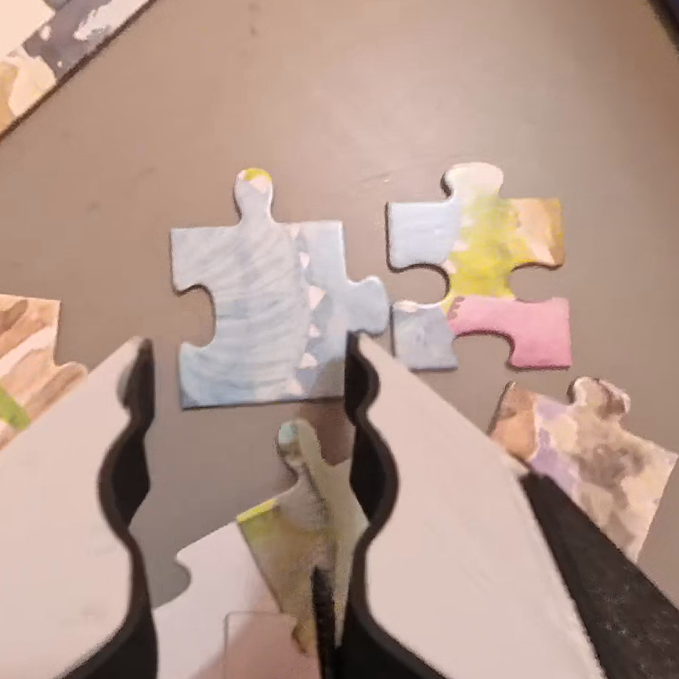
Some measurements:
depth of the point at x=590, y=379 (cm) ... 17.5
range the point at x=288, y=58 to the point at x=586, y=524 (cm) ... 14.4
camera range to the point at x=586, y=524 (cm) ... 8.7
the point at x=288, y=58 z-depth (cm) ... 17.9
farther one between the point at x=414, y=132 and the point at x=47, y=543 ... point at x=414, y=132
